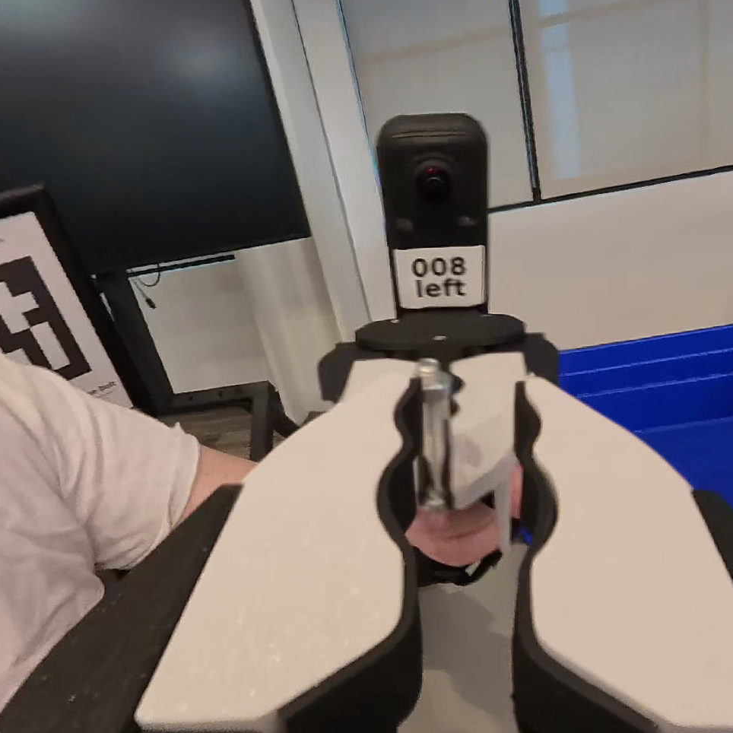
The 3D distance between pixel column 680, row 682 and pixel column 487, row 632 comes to 39 centimetres.
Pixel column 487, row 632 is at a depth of 41 centimetres.
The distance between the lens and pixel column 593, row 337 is 287 centimetres.
